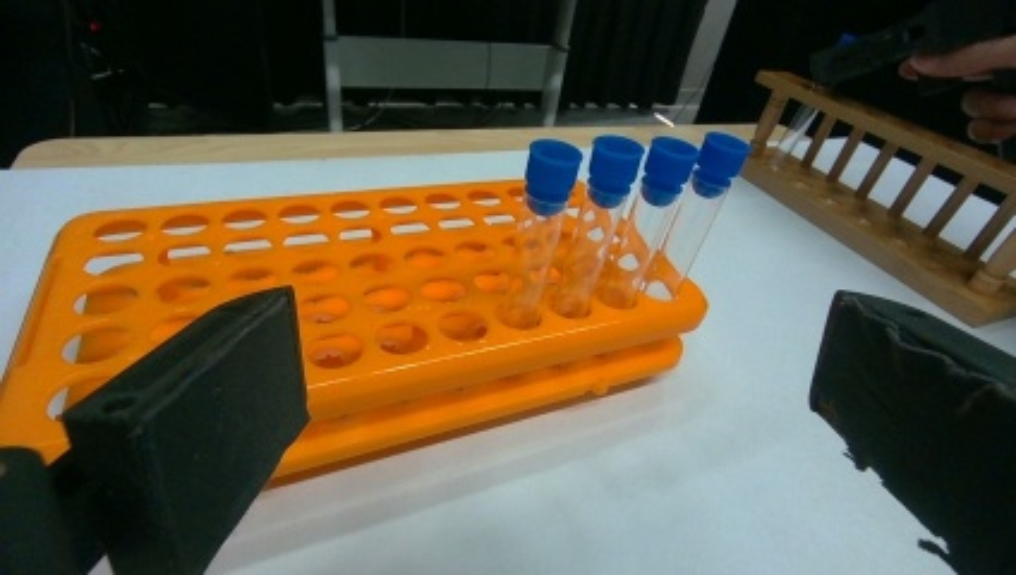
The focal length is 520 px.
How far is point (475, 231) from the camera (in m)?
0.240
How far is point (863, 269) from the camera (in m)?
0.367
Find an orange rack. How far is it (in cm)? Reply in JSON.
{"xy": [389, 257], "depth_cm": 21.6}
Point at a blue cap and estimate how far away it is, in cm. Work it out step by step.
Pixel: (672, 159)
Opposite edges: (656, 205), (678, 140)
Size in the image = √((678 − 656)² + (205 − 140)²) = 69 px
True size ≈ 2.3 cm
Depth = focal length × true size / size in the image = 520 × 2.3 / 69 = 17.3 cm
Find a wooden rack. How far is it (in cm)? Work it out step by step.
Pixel: (962, 274)
Opposite edges: (863, 252), (914, 125)
Size in the image = √((914 − 863)² + (252 − 125)²) = 137 px
True size ≈ 9.0 cm
Depth = focal length × true size / size in the image = 520 × 9.0 / 137 = 34.2 cm
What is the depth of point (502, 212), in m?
0.259
